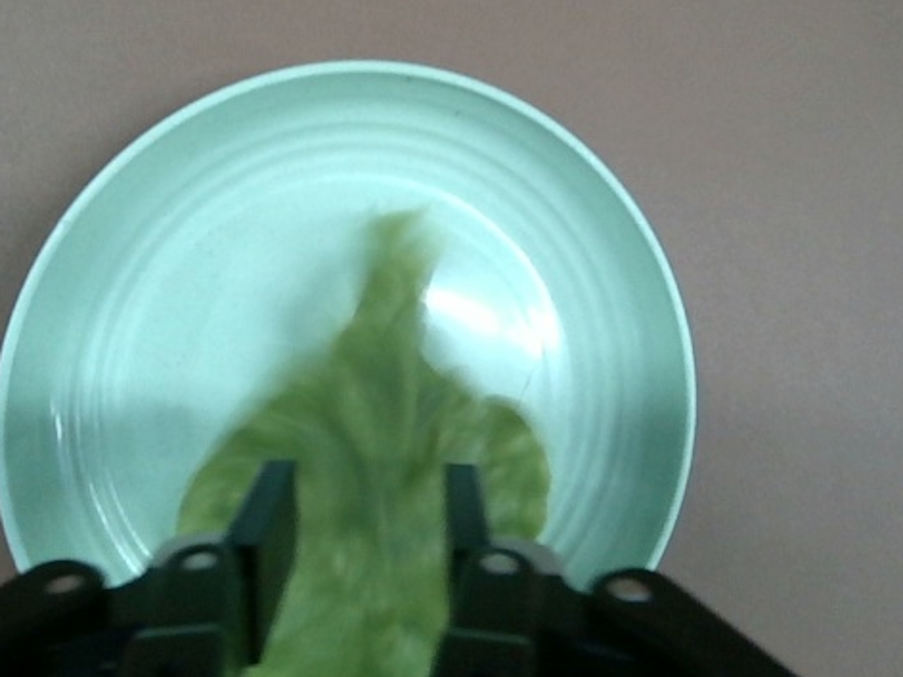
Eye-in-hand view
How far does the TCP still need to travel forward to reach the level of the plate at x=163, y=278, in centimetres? About 5.9 centimetres along the axis.
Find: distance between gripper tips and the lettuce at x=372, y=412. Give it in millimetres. My estimate: 54 millimetres.
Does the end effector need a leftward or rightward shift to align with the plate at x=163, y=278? Left, that's it.
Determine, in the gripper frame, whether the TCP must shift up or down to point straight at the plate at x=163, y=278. Go up.
